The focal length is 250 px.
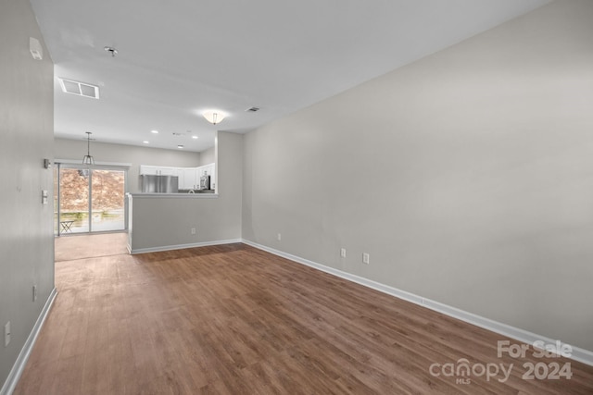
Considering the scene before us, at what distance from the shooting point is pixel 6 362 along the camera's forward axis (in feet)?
4.89

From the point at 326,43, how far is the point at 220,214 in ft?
15.0

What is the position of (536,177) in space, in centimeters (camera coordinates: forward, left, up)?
(206, -198, 17)

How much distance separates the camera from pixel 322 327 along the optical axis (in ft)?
7.64

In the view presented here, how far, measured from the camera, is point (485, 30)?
2330 millimetres

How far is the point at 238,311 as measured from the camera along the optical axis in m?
2.62

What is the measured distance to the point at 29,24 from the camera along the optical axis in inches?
77.5

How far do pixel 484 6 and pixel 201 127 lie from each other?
5.21 m

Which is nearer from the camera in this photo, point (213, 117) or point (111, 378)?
point (111, 378)

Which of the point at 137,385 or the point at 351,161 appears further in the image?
the point at 351,161

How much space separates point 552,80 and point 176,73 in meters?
3.85

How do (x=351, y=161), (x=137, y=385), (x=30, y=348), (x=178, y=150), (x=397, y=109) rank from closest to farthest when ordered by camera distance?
(x=137, y=385) → (x=30, y=348) → (x=397, y=109) → (x=351, y=161) → (x=178, y=150)

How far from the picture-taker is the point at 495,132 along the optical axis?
2.28 meters

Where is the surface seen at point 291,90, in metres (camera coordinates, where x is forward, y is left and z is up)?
(3.71, 0.08, 1.60)

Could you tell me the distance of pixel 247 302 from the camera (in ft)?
9.23

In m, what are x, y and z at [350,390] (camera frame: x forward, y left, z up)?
(1.56, -0.34, -1.21)

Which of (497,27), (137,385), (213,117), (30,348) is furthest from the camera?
(213,117)

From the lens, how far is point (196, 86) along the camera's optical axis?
3.59 m

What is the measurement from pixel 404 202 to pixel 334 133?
61.0 inches

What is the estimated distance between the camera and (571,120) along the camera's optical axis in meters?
1.92

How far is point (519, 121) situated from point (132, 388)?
3531mm

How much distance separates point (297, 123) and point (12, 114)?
3.62 metres

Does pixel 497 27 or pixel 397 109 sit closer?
pixel 497 27
